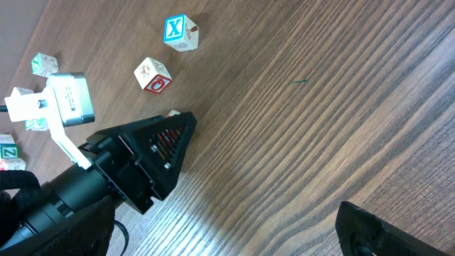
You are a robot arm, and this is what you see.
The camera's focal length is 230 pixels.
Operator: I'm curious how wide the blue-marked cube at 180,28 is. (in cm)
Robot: about 4.1cm
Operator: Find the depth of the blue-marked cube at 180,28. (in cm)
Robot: about 26.1cm
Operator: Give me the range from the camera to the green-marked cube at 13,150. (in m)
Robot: about 0.466m
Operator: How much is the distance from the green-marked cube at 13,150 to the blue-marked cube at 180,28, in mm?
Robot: about 463mm
